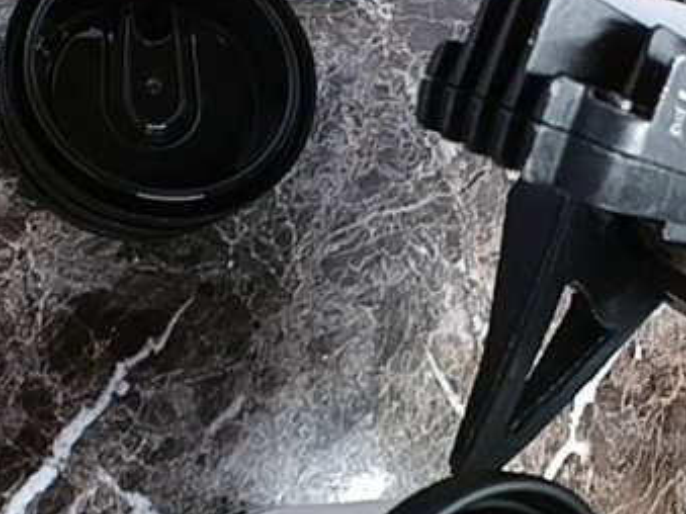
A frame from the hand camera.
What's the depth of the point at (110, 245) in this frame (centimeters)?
Somewhere near 20.6 centimeters.

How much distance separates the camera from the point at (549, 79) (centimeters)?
Looks like 7.5 centimeters.

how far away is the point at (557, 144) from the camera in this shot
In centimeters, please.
That's 7.7 centimeters.

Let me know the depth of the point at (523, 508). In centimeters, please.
The depth is 12.0 centimeters.

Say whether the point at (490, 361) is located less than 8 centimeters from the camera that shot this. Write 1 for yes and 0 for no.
0

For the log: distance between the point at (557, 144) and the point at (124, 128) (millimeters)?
About 142 millimeters, straight-line.

